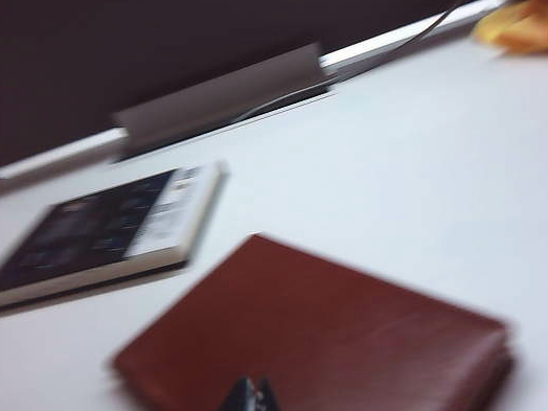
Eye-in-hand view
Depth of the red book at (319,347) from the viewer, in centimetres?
26.9 centimetres

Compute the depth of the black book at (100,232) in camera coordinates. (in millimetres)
511 millimetres

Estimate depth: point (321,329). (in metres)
0.279 metres

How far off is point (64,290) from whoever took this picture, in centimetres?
47.4 centimetres

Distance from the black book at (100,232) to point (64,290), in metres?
0.068 metres

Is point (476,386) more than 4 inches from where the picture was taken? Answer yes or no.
yes

